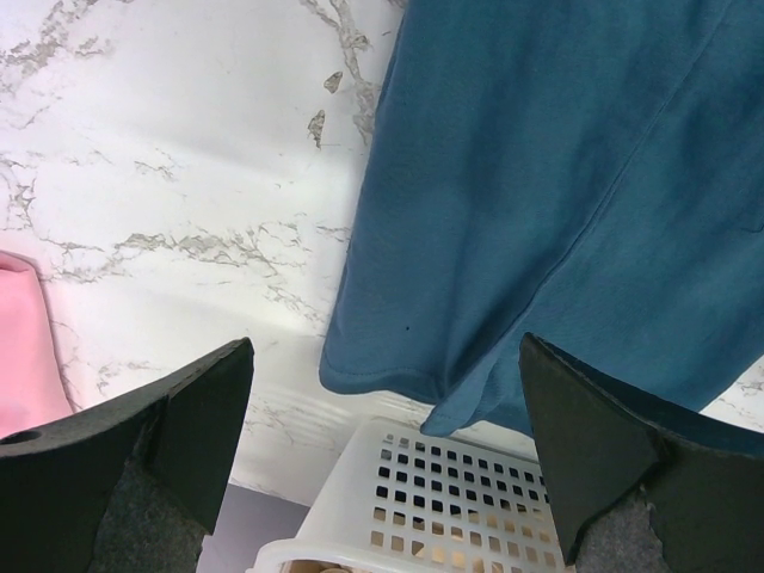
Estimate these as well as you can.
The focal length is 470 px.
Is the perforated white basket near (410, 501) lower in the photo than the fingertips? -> yes
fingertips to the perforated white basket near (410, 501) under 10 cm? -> no
